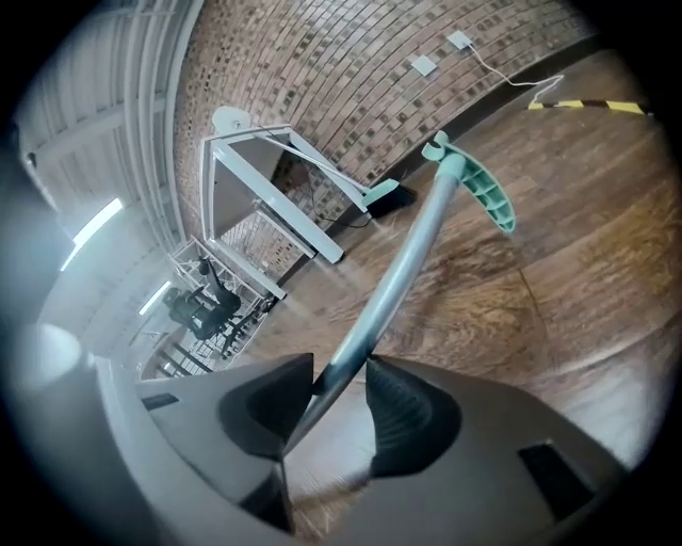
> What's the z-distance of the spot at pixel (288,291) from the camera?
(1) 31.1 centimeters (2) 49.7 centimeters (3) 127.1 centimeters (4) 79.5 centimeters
(3) 127.1 centimeters
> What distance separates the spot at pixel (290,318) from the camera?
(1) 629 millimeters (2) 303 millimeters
(1) 629 millimeters
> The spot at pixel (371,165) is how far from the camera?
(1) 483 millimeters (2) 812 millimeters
(2) 812 millimeters
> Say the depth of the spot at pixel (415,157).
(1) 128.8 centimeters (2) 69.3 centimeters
(2) 69.3 centimeters
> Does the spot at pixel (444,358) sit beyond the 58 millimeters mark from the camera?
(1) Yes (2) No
(1) Yes
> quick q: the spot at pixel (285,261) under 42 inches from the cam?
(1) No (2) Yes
(1) No
